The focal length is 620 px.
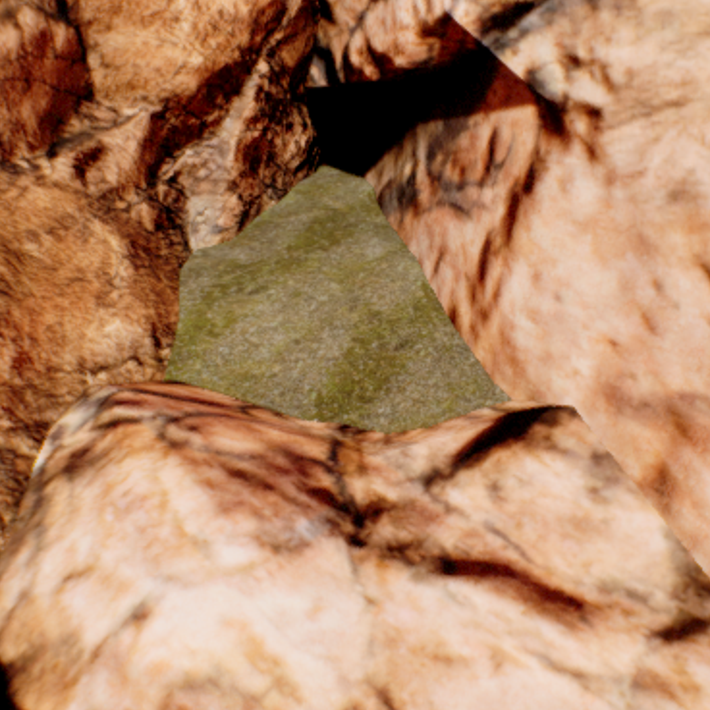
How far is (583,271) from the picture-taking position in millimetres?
8215

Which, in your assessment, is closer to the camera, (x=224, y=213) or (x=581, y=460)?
(x=581, y=460)

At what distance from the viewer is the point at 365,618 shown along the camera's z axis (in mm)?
6755

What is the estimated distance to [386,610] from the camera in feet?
22.4

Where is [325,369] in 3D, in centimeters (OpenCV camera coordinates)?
(-46, 18, 1042)

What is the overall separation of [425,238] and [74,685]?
8.88 metres

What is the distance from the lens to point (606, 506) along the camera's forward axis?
7.61 meters

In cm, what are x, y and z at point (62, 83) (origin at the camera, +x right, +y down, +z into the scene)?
(-446, -420, 942)

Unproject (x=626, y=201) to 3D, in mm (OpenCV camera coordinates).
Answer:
(3547, -2018, 7640)

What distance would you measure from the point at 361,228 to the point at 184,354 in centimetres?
492

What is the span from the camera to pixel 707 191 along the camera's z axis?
6.86m

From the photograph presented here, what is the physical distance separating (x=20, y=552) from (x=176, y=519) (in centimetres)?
169

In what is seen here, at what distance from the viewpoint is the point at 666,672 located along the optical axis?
21.1ft

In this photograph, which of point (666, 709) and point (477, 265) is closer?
point (666, 709)

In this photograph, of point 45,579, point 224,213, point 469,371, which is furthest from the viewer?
point 224,213

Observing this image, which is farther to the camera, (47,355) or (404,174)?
(404,174)

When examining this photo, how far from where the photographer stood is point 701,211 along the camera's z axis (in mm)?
6913

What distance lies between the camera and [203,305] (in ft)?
38.1

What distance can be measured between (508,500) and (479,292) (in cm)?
370

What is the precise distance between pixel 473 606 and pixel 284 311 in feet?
20.6

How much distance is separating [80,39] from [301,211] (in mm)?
6022

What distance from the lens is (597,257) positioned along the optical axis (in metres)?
8.03

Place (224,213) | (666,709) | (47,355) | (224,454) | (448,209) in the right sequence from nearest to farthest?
(666,709) < (224,454) < (47,355) < (448,209) < (224,213)
